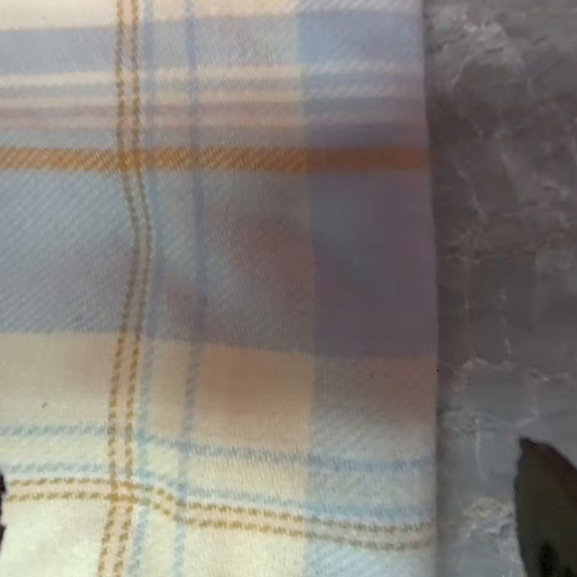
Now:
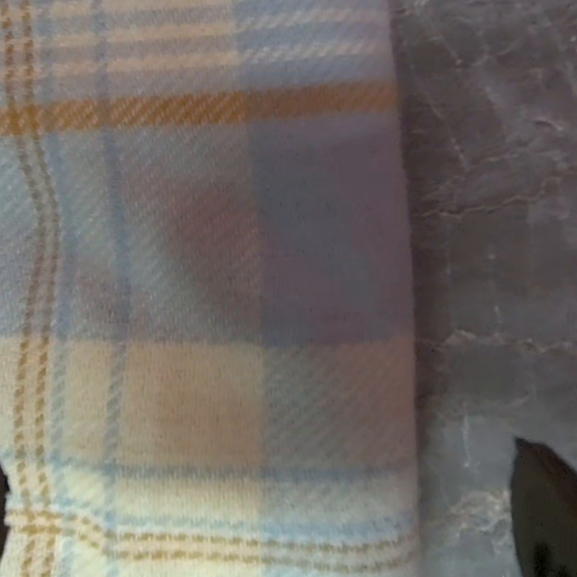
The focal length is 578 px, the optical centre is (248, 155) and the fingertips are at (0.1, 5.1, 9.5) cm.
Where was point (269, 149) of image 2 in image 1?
[325, 194]
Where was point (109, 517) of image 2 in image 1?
[181, 488]
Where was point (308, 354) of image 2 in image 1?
[350, 363]
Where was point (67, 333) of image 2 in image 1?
[155, 333]
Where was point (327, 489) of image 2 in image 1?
[361, 477]
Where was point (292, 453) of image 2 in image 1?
[334, 445]
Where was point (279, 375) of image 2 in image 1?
[326, 380]
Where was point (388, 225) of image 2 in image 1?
[419, 262]
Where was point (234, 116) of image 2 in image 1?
[298, 166]
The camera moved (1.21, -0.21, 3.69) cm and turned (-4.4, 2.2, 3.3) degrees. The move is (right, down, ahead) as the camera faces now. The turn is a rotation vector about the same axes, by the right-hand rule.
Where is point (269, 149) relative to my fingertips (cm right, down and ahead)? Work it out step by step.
In image 1: (325, 194)
Lens distortion: small
Without the rotation = (325, 194) rotated by (4.4, -2.2, -3.3) degrees = (303, 146)
Shift in x = 303 − 269 = 34 px
Pixels from centre = 303 − 248 = 55 px
Depth = (focal length × move right − pixels from centre × move ahead) ÷ shift = (578 × 1.21 − 55 × 3.69) ÷ 34 = (699.38 − 202.95) ÷ 34 = 496.43 ÷ 34 = 14.6 cm
Right of the camera = (x − centre x) × depth ÷ focal length = (269 − 248) × 14.6 ÷ 578 = 0.5 cm
Down from the camera = (y − centre y) × depth ÷ focal length = (149 − 155) × 14.6 ÷ 578 = -0.2 cm
From the fingertips = (right, down, depth) − fingertips = (0.5, -0.2, 14.6) − (0.1, 5.1, 9.5) = (0.4, -5.3, 5.1) cm
Would closing now pinch that exact spot? no
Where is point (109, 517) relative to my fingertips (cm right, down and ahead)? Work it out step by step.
In image 1: (181, 488)
Lens distortion: small
Without the rotation = (181, 488) rotated by (4.4, -2.2, -3.3) degrees = (179, 436)
Shift in y = 436 − 517 = -81 px
Pixels from centre = 436 − 155 = 281 px
Depth = (focal length × move down − pixels from centre × move ahead) ÷ shift = (578 × (-0.21) − 281 × 3.69) ÷ (-81) = (-121.38 − 1036.89) ÷ (-81) = -1158.27 ÷ (-81) = 14.3 cm
Right of the camera ≈ -3.5 cm
Down from the camera ≈ 8.4 cm
From the fingertips = (right, down, depth) − fingertips = (-3.5, 8.4, 14.3) − (0.1, 5.1, 9.5) = (-3.6, 3.3, 4.8) cm
Would closing now pinch that exact spot? no
